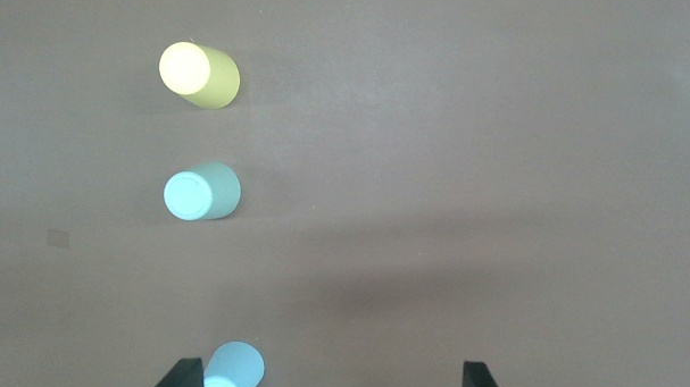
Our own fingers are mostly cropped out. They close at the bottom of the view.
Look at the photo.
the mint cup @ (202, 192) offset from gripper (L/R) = 17.3 centimeters to the left
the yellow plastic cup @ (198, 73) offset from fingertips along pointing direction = 34.5 centimeters
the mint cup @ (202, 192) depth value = 50.2 centimeters
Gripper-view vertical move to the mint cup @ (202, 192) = up
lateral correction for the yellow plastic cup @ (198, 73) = left
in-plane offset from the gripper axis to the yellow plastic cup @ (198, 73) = 17.2 centimeters to the left, then 17.5 centimeters up
